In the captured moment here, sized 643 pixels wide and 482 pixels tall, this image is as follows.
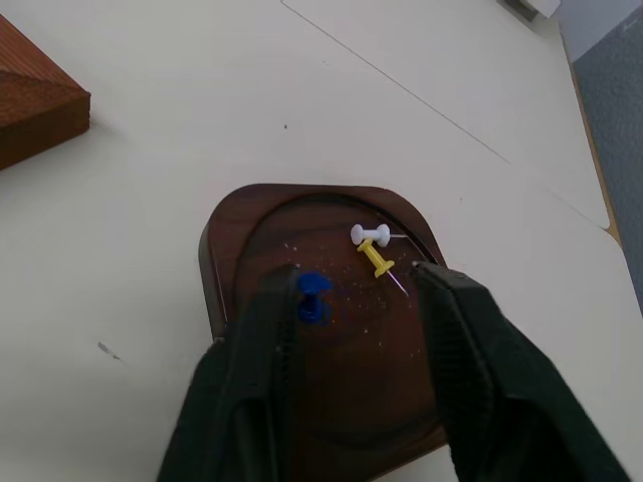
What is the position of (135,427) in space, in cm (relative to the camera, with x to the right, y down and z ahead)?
(-4.4, 4.5, 9.5)

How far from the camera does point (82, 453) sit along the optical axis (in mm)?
88

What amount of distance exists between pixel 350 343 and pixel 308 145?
94 mm

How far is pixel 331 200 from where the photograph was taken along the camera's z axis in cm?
15.4

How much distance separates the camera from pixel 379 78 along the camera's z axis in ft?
0.785

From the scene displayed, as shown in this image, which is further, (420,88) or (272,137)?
(420,88)

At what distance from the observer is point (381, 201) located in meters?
0.167

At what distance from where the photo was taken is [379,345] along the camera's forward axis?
133mm

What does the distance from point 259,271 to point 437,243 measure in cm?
8.6

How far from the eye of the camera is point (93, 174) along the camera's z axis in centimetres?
12.0

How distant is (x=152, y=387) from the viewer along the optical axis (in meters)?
0.101

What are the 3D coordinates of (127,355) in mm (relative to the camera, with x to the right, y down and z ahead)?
(-50, 30, 102)

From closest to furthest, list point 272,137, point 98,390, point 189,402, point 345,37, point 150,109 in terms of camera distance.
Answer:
point 189,402
point 98,390
point 150,109
point 272,137
point 345,37

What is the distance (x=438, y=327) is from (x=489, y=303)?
0.037 feet

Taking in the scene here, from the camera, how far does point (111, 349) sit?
10.1 cm

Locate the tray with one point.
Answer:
(322, 332)

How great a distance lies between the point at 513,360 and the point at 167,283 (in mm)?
93

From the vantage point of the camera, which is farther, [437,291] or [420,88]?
[420,88]
